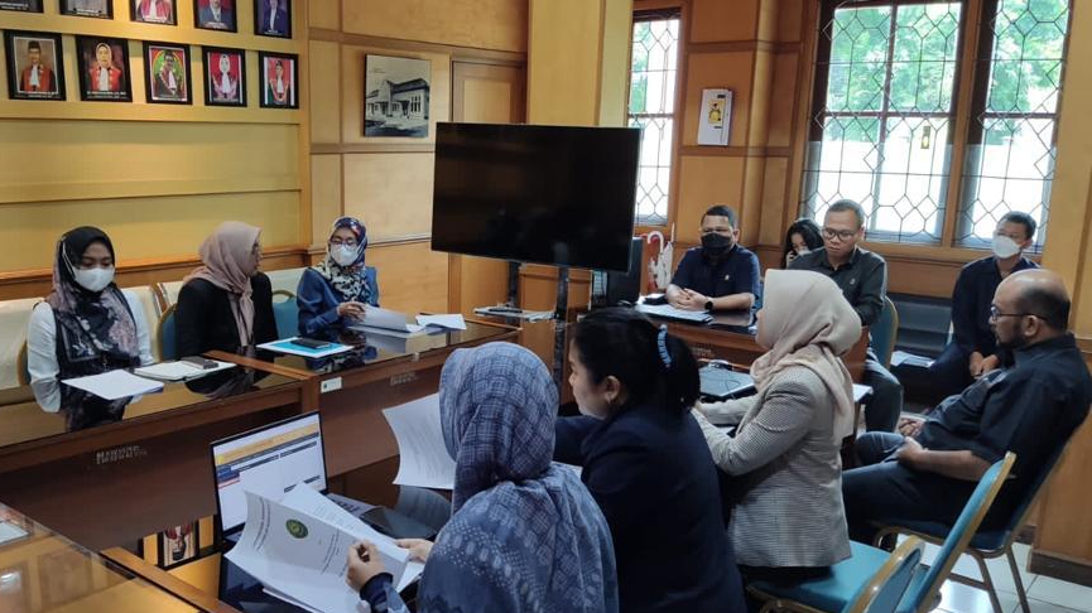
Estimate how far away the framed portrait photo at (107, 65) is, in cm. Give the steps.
Opposite edges: (105, 38), (105, 102)
Physical size ≈ 29.7 cm
Size in pixels = 102 − 38 = 64 px
Focal length ≈ 940 px
Depth = focal length × physical size ÷ size in pixels = 940 × 29.7 ÷ 64 = 436.2 cm
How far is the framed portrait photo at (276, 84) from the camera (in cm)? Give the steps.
Opposite edges: (279, 53), (279, 109)
Physical size ≈ 30.5 cm
Size in pixels = 109 − 53 = 56 px
Depth = focal length × physical size ÷ size in pixels = 940 × 30.5 ÷ 56 = 512.0 cm
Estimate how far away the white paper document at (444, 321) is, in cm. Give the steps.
Opposite edges: (416, 322), (466, 322)
Physical size ≈ 19.4 cm
Size in pixels = 466 − 416 = 50 px
Depth = focal length × physical size ÷ size in pixels = 940 × 19.4 ÷ 50 = 364.7 cm
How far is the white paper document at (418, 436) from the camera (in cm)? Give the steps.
Opposite edges: (424, 396), (439, 490)
Physical size ≈ 23.1 cm
Size in pixels = √((439 − 424)² + (490 − 396)²) = 95 px
Depth = focal length × physical size ÷ size in pixels = 940 × 23.1 ÷ 95 = 228.6 cm
